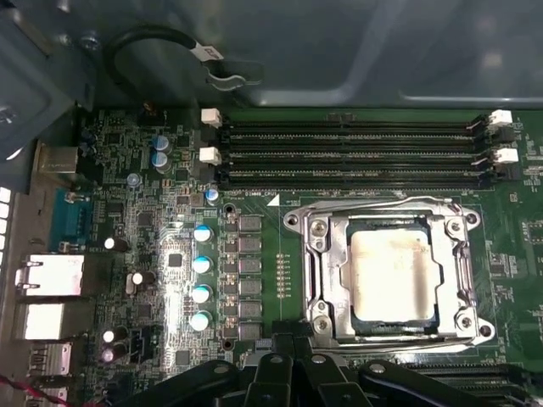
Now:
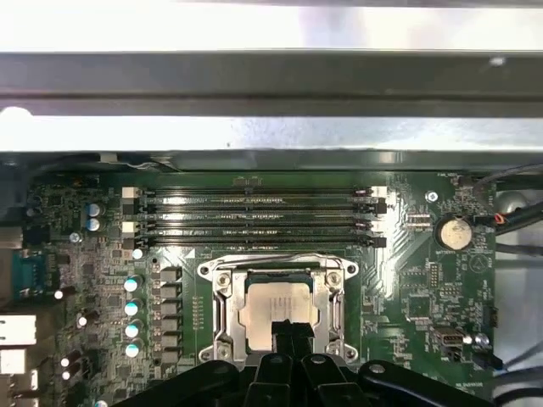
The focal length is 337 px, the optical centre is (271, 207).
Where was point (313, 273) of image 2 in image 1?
[430, 219]
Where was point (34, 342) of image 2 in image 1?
[78, 292]
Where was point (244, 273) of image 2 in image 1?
[345, 219]
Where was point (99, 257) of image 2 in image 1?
[160, 205]
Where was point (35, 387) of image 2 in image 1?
[65, 371]
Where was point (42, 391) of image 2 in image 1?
[73, 380]
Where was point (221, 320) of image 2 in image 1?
[315, 282]
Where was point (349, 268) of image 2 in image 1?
[469, 217]
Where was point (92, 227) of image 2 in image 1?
[157, 162]
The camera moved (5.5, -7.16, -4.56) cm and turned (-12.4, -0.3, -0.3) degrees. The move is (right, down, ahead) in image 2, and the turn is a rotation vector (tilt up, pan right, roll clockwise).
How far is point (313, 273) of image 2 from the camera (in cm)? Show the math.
Same point in image 1: (430, 219)
Lens distortion: small
Corrected for the turn = (430, 219) rotated by (12.4, 0.3, 0.3) degrees = (435, 146)
Shift in y = 146 - 273 = -127 px
Pixels from centre = 146 - 207 = -61 px
Depth = (focal length * move down - pixels from centre * move ahead) / shift = (337 * (-7.16) - (-61) * (-4.56)) / (-127) = (-2412.92 - 278.16) / (-127) = -2691.08 / (-127) = 21.2 cm
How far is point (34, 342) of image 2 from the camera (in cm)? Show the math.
Same point in image 1: (78, 292)
Lens distortion: small
Corrected for the turn = (78, 292) rotated by (12.4, 0.3, 0.3) degrees = (86, 216)
Shift in y = 216 - 342 = -126 px
Pixels from centre = 216 - 207 = 9 px
Depth = (focal length * move down - pixels from centre * move ahead) / shift = (337 * (-7.16) - 9 * (-4.56)) / (-126) = (-2412.92 - (-41.04)) / (-126) = -2371.88 / (-126) = 18.8 cm
